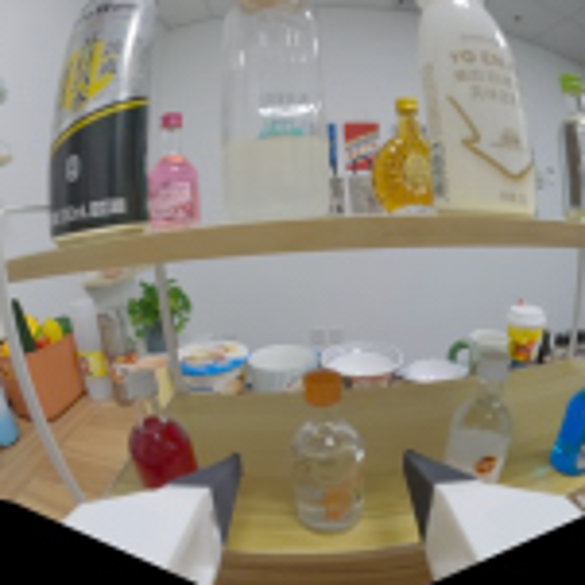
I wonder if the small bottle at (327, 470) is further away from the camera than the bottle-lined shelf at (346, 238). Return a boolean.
True
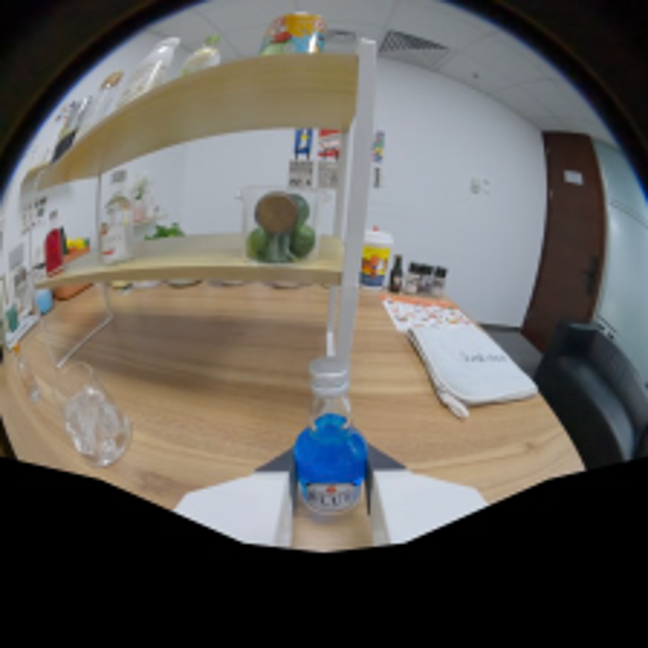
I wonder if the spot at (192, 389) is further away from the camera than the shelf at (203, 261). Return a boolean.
True
